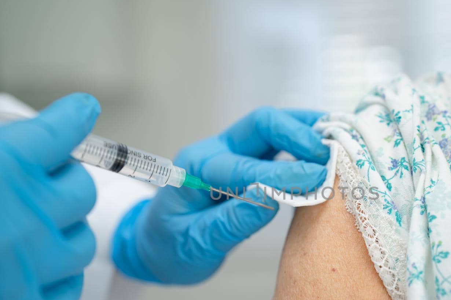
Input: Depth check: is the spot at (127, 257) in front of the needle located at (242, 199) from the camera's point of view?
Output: no
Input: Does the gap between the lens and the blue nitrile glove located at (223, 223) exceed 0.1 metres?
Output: yes
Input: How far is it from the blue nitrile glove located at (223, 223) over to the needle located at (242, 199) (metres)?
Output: 0.025 metres
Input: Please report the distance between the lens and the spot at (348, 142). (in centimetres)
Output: 21.1 centimetres
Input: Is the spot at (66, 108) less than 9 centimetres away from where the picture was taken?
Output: no
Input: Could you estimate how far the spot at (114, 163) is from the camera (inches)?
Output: 8.1 inches
